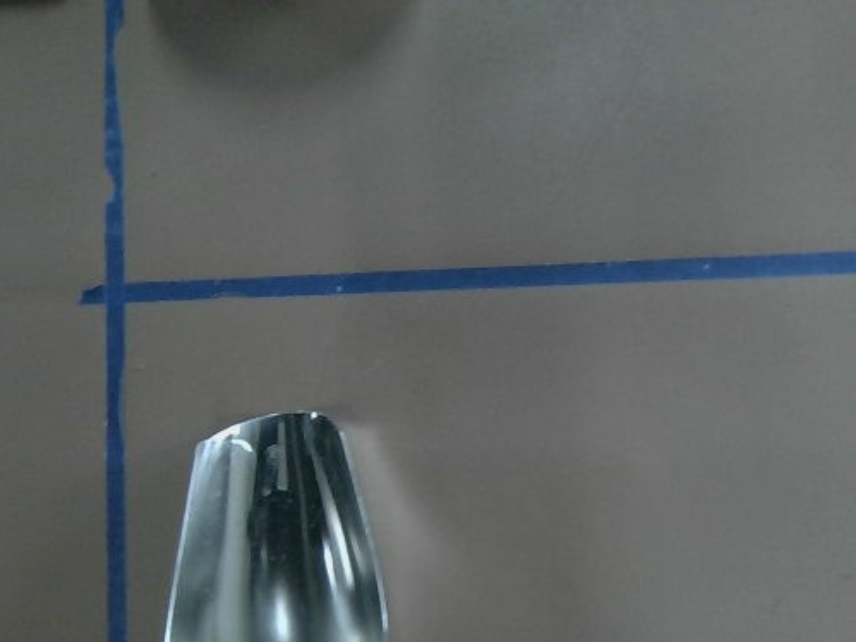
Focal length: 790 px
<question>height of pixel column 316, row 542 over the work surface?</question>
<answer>0.017 m.</answer>
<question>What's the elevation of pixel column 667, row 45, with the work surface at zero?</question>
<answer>0.000 m.</answer>
